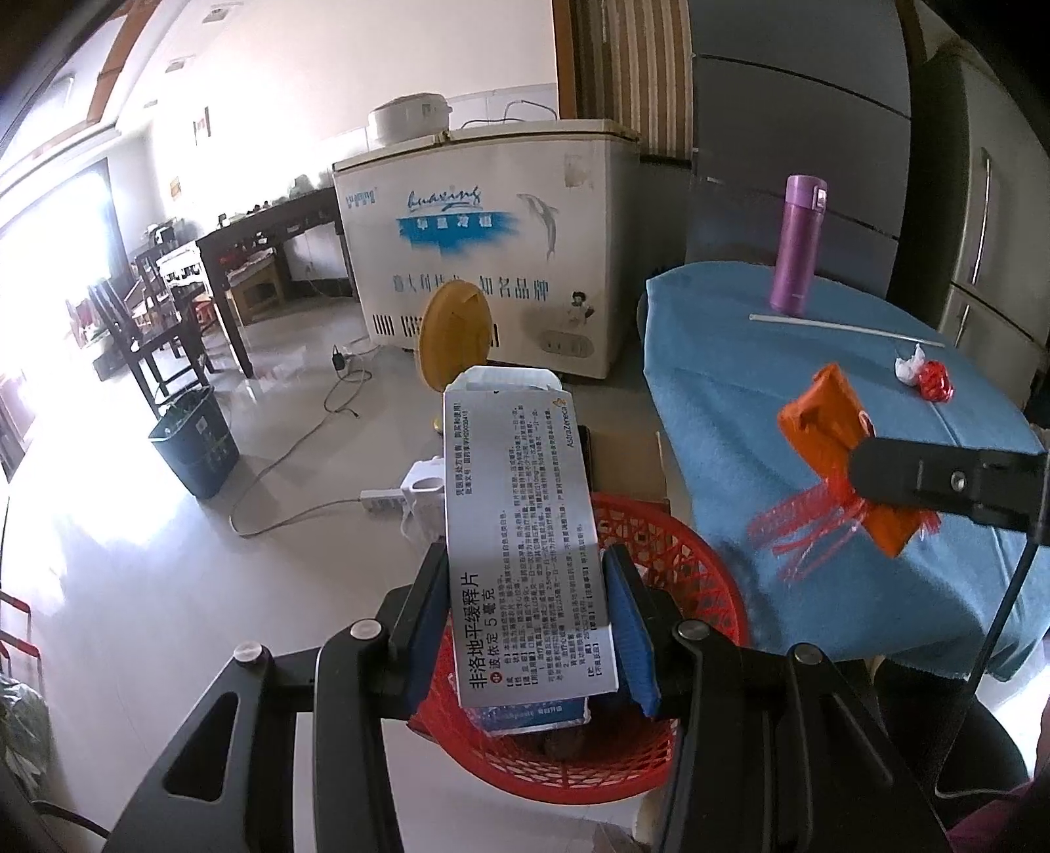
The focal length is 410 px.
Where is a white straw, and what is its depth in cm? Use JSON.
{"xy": [847, 327], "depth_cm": 47.8}
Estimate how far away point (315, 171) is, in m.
1.880
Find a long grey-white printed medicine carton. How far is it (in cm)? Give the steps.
Location: (519, 519)
Opposite edges: (446, 541), (596, 529)
Span in the image = √((596 - 446)² + (541 - 529)²) = 150 px
Physical span ≈ 4.3 cm
Distance from the camera = focal length × physical span / span in the image = 410 × 4.3 / 150 = 11.8 cm
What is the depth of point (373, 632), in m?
0.074
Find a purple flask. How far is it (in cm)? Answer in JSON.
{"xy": [798, 247], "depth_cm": 42.6}
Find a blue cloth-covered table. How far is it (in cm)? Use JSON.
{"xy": [755, 368], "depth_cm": 37.8}
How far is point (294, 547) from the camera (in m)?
0.974
